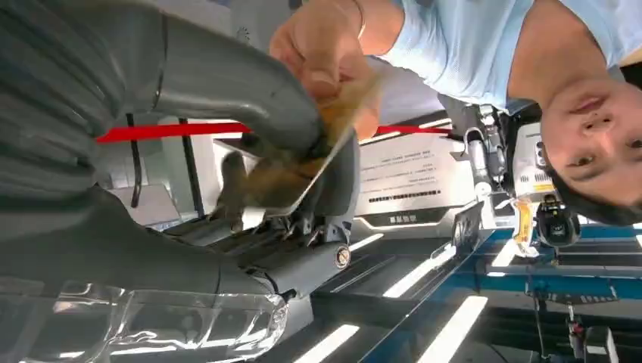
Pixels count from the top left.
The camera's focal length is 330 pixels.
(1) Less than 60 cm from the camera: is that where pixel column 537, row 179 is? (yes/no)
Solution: no
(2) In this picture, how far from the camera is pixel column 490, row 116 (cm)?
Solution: approx. 148.0 cm
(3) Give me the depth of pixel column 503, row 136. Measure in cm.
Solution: approx. 147.2 cm
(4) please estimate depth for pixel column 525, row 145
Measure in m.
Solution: approx. 1.413 m
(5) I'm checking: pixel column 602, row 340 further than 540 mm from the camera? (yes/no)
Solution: yes
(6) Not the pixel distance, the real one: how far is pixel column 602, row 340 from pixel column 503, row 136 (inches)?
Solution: approx. 35.7 in
